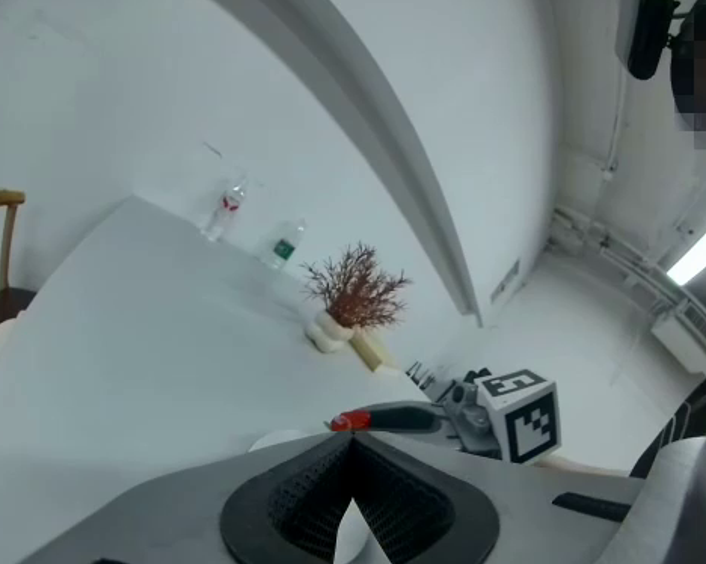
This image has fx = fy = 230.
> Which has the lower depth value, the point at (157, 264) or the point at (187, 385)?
I'd say the point at (187, 385).
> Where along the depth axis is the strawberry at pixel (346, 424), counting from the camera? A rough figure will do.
I'd say 182mm.
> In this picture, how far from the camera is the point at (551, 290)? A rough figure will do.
Close to 2570mm.
